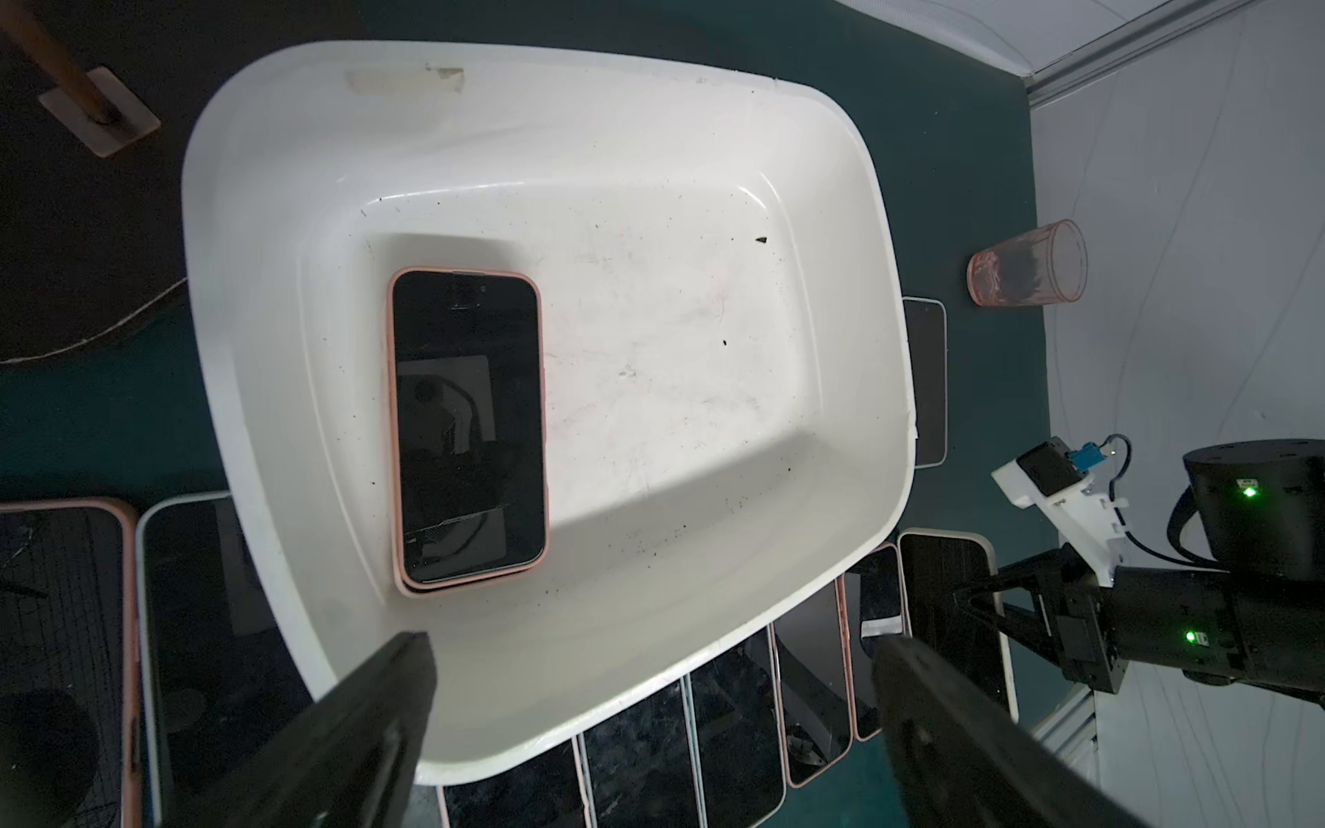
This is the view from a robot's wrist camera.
How wide is the pink cup from the gripper's point of view?
Answer: 65 millimetres.
which is deeper the pink-cased phone or the pink cup
Answer: The pink cup.
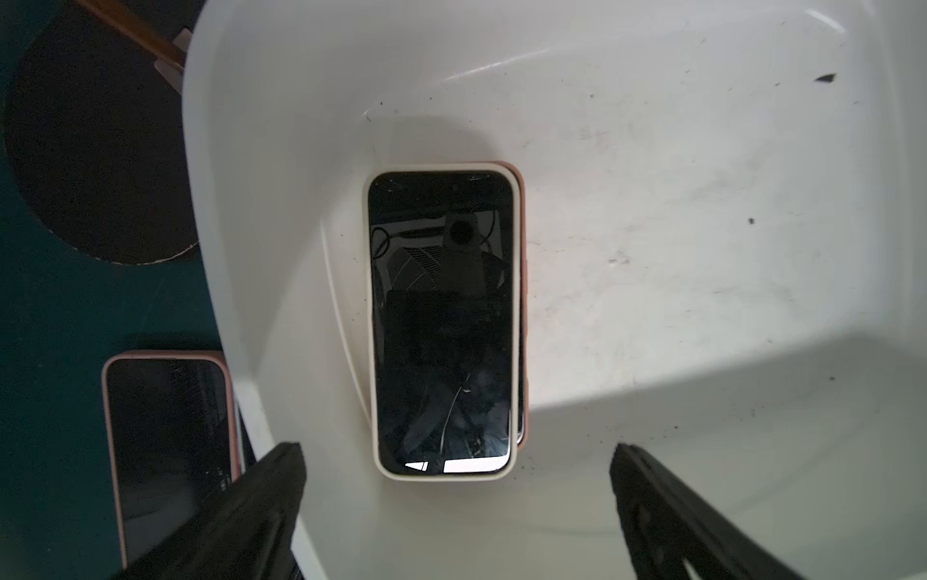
How wide is the cream-cased phone from the gripper's point of view?
Answer: 75 millimetres.
which is deeper the cream-cased phone or the storage box
Answer: The storage box.
